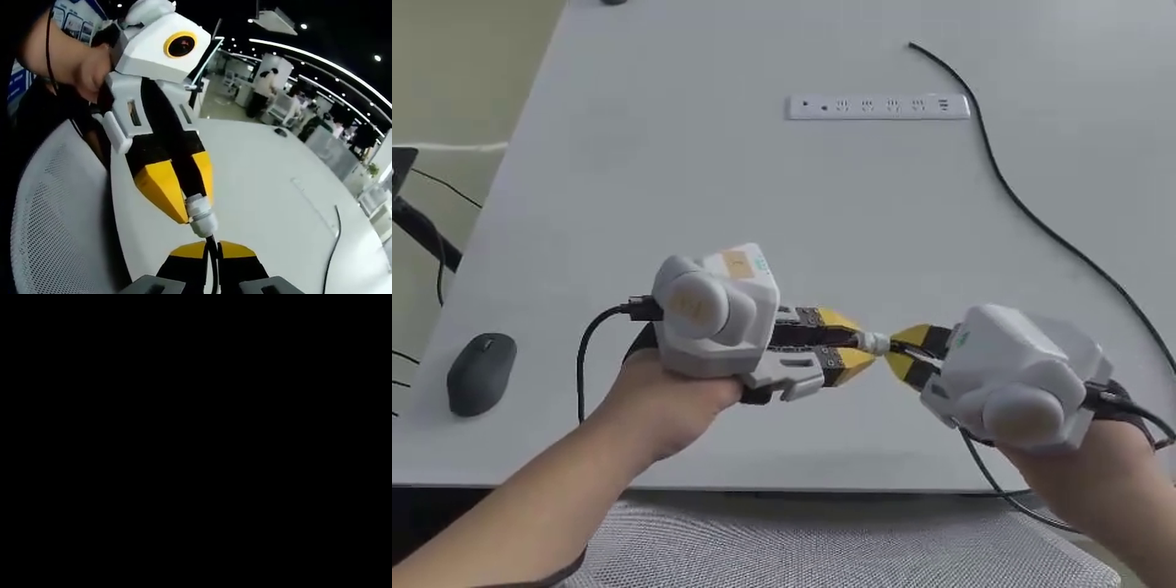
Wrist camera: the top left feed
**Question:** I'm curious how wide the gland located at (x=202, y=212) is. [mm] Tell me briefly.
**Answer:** 18 millimetres

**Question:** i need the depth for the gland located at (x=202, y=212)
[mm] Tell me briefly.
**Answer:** That's 103 millimetres.

